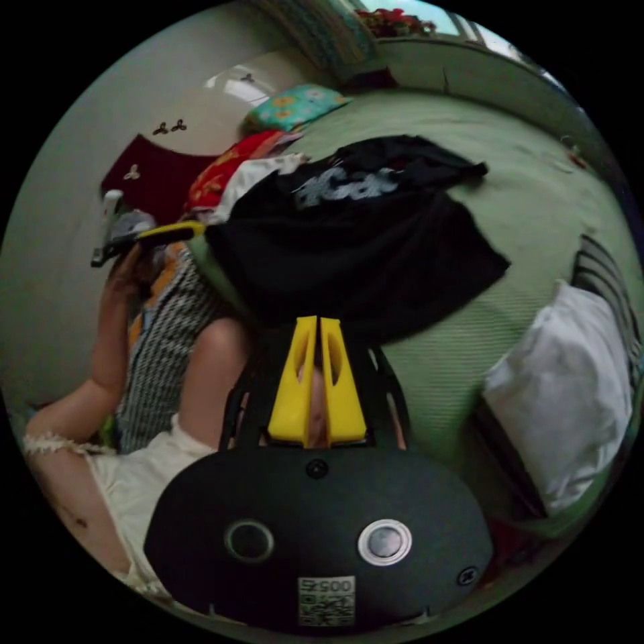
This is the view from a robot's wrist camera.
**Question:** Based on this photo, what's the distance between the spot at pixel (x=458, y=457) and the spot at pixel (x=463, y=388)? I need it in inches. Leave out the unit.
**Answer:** 4.1

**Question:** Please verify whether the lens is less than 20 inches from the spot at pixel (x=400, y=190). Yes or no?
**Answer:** yes

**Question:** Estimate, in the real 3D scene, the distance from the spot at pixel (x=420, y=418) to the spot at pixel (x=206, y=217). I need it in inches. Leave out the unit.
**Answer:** 39.7

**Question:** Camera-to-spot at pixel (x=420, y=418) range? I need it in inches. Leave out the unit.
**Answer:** 9.1

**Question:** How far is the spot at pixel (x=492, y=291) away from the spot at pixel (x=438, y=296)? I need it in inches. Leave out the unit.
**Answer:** 3.7

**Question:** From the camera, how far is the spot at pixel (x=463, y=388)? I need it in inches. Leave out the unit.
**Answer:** 8.4

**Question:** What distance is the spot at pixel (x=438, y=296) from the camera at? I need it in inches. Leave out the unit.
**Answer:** 10.2

